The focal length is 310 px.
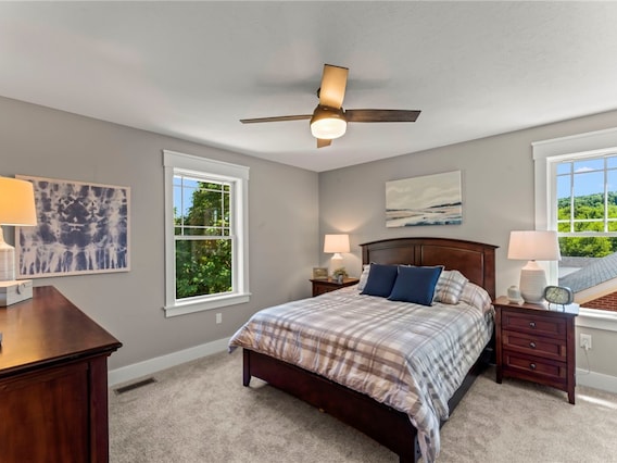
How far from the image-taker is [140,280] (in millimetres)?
3071

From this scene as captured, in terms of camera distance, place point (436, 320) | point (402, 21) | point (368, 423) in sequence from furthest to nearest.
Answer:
1. point (436, 320)
2. point (368, 423)
3. point (402, 21)

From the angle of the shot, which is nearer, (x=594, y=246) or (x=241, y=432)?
(x=241, y=432)

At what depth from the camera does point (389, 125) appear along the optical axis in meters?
3.12

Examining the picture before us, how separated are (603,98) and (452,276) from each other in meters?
1.91

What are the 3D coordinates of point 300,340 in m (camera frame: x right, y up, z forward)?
(-0.07, -0.84, 2.38)

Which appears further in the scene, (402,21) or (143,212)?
(143,212)

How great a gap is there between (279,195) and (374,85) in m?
2.48

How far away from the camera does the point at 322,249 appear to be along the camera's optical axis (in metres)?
5.18

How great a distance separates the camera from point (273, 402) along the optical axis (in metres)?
2.56

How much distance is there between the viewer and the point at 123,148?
9.65 ft

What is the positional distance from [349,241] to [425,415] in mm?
3055

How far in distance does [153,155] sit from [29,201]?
5.36 ft

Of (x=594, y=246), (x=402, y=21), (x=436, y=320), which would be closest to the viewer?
(x=402, y=21)

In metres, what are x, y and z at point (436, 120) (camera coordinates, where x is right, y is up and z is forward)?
(1.20, 1.05, 3.00)

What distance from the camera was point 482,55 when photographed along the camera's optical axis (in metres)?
1.97

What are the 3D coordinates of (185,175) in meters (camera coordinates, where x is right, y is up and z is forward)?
(-1.43, 0.65, 3.54)

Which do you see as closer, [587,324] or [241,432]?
[241,432]

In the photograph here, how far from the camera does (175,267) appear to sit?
3417 mm

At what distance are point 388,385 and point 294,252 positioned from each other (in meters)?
3.03

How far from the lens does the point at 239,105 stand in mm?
2548

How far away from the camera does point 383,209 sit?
14.5 feet

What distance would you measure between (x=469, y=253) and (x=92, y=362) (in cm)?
367
